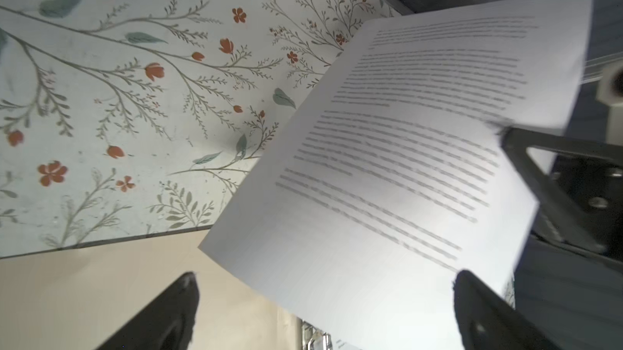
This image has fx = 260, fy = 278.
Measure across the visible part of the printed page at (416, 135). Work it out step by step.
Physical size ≈ 27.7 cm
Opposite edges: (322, 329), (480, 5)
Size in the image = sqrt((480 - 322)^2 + (329 - 5)^2) = 360 px
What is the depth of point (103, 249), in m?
0.204
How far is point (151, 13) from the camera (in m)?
0.244
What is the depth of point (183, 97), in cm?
25.1
